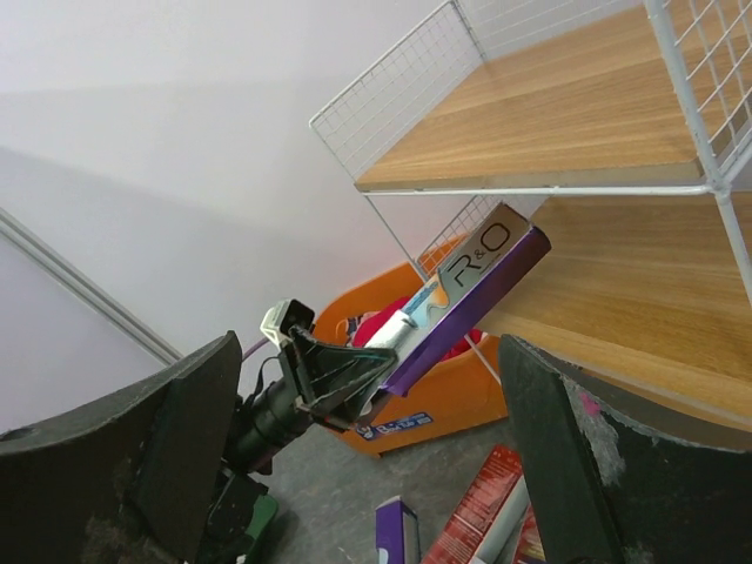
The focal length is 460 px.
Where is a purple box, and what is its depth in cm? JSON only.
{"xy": [397, 546], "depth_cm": 55.5}
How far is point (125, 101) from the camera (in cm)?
69.4
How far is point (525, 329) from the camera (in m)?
0.39
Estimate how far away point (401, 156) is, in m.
0.39
